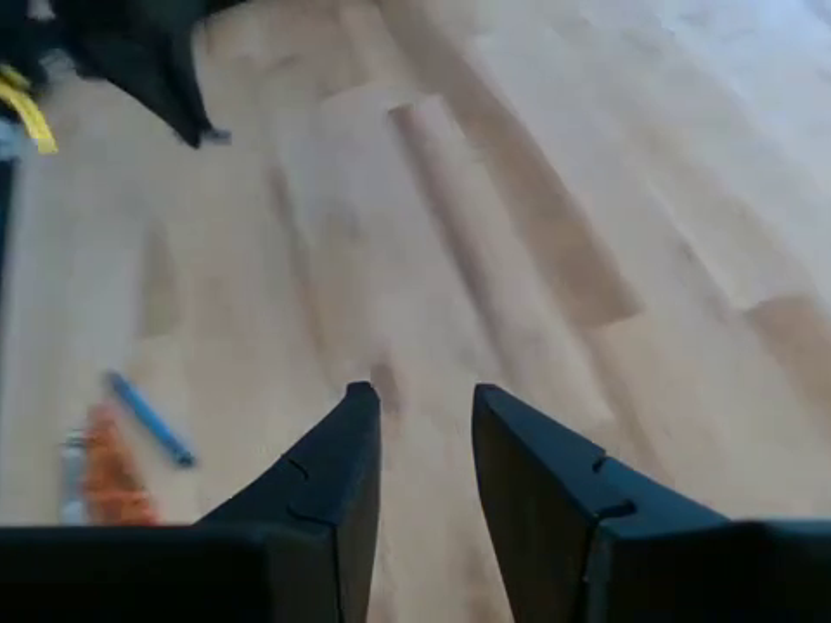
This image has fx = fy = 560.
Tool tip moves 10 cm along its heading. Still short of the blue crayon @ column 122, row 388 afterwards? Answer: Yes.
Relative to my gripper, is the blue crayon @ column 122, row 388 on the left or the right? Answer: left
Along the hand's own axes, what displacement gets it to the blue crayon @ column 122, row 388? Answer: 17.5 cm to the left, 11.4 cm down and 21.7 cm forward.
